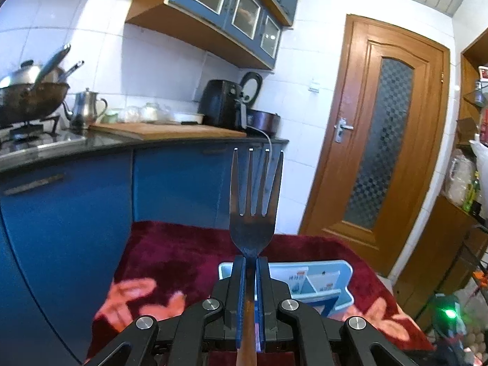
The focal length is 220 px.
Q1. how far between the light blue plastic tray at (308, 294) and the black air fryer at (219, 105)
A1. 109 centimetres

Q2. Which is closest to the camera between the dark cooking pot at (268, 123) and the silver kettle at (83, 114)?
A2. The silver kettle

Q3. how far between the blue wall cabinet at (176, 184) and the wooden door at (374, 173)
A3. 129 centimetres

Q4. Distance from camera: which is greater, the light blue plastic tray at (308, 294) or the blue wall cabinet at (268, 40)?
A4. The blue wall cabinet

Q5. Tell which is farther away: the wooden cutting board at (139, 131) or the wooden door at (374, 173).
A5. The wooden door

